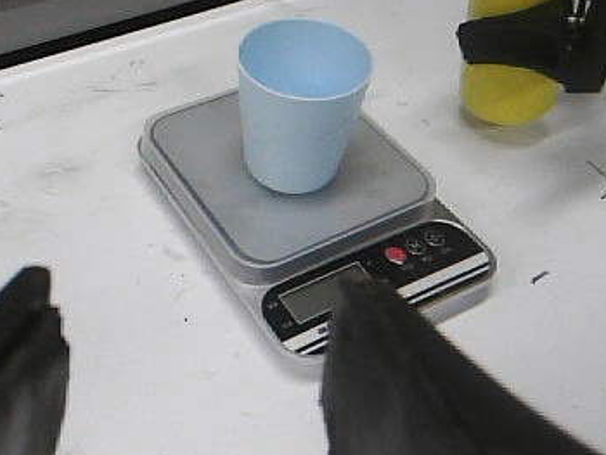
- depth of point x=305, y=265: 48.3 cm
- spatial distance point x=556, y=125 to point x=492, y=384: 57.6 cm
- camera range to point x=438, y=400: 8.8 cm
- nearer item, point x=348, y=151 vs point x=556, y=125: Point x=348, y=151
